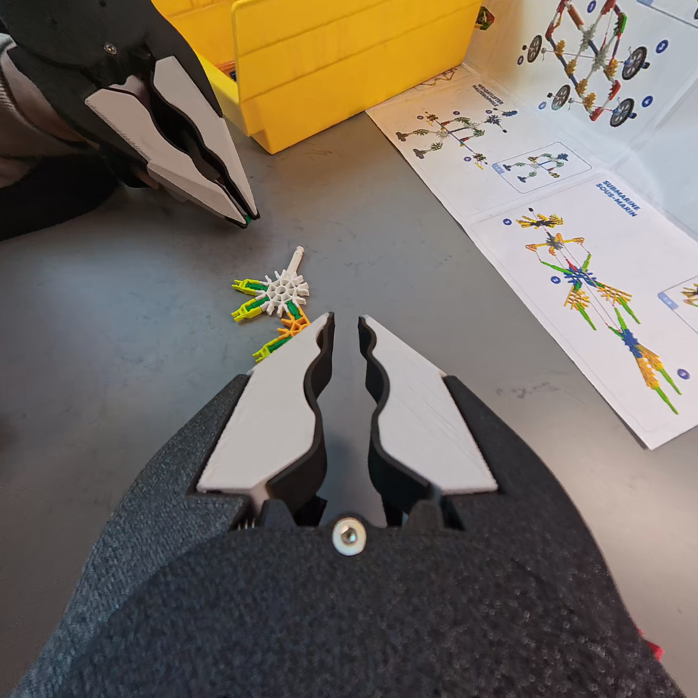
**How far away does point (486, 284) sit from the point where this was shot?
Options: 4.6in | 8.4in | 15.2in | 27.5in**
8.4in

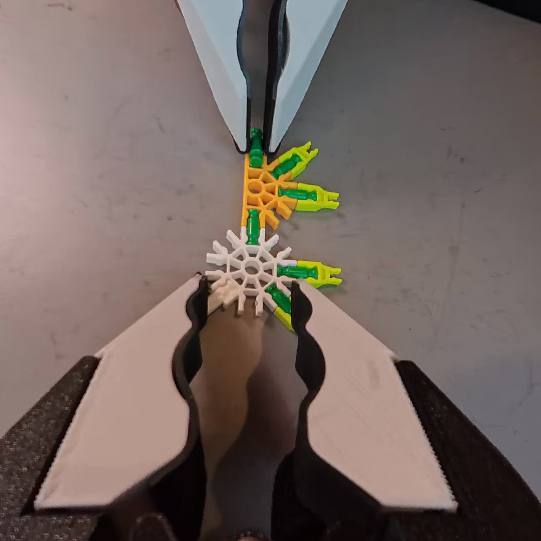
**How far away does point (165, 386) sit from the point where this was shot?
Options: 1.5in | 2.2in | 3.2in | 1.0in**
3.2in

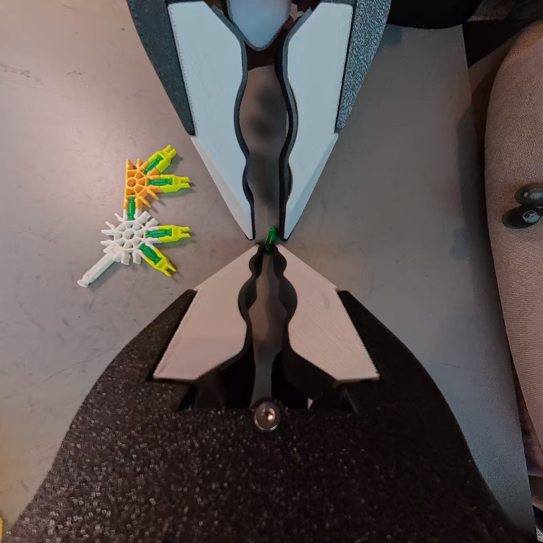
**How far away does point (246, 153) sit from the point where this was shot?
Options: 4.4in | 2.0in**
4.4in

